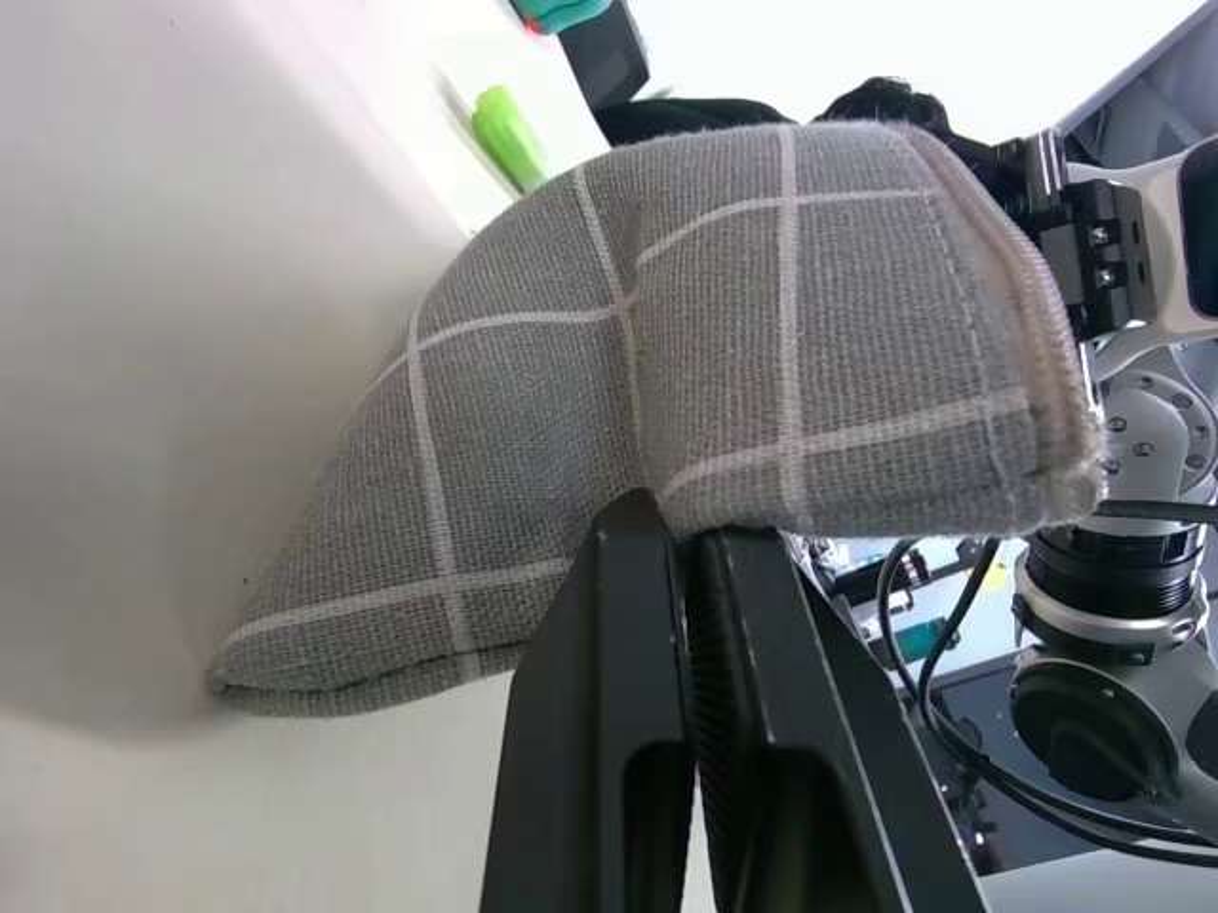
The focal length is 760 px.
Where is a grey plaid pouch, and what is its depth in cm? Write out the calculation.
Location: (788, 328)
Opposite edges: (321, 478), (1049, 277)
Size in pixels = √((1049 − 321)² + (478 − 277)²) = 755 px
Real size ≈ 10.1 cm
Depth = focal length × real size ÷ size in pixels = 760 × 10.1 ÷ 755 = 10.2 cm
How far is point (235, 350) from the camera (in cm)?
14.0
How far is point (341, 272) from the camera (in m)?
0.18
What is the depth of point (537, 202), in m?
0.14
